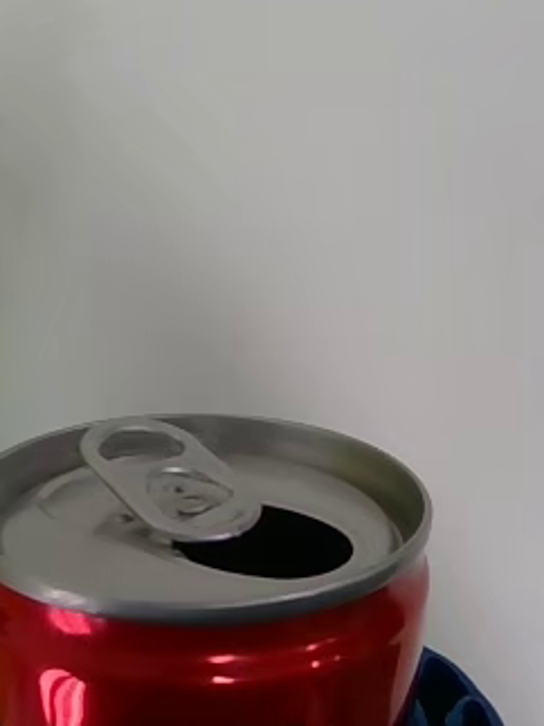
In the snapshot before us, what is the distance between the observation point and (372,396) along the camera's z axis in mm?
243

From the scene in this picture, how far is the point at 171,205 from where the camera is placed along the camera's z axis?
261mm

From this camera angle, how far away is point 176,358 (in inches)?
9.89

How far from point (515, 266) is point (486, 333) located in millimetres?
21

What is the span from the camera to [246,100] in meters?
0.265

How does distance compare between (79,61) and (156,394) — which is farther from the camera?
(79,61)

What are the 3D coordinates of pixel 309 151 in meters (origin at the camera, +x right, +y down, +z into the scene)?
(0.010, -0.062, 0.260)

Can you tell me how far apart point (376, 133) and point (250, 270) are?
5.4 cm

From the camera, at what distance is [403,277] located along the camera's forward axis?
0.249 metres

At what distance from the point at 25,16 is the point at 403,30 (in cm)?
12.1

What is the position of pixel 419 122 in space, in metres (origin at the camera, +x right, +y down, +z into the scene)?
(0.042, -0.069, 0.258)

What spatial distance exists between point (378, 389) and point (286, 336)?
0.097 feet

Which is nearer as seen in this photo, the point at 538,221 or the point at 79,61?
the point at 538,221

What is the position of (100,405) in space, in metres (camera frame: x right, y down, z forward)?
(-0.050, 0.012, 0.251)

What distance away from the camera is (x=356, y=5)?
26.8 cm

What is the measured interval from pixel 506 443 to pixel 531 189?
0.071m

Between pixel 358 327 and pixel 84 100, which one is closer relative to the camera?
pixel 358 327

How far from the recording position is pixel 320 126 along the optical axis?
26.1 centimetres

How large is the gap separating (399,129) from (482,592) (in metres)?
0.130

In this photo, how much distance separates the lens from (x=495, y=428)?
0.780 ft

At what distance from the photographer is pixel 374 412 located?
24.2 cm
